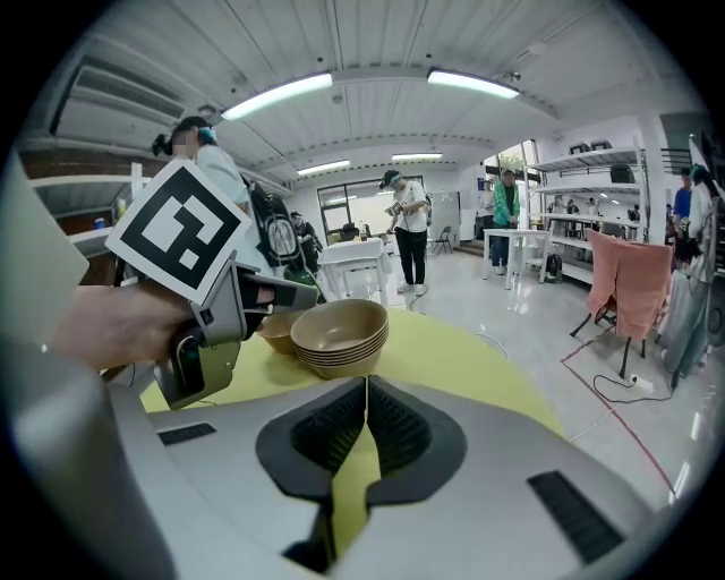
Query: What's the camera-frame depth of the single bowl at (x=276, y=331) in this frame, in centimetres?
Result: The camera is 28.4 centimetres from the single bowl at (x=276, y=331).
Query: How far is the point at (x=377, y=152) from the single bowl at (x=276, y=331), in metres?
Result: It comes to 4.894 metres.
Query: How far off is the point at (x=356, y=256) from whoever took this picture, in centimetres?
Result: 168.8 centimetres or so.
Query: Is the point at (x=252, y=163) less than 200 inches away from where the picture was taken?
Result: Yes.
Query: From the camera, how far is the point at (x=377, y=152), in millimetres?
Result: It's 3623 millimetres away.
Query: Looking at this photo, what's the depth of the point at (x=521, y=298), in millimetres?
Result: About 1687 millimetres.
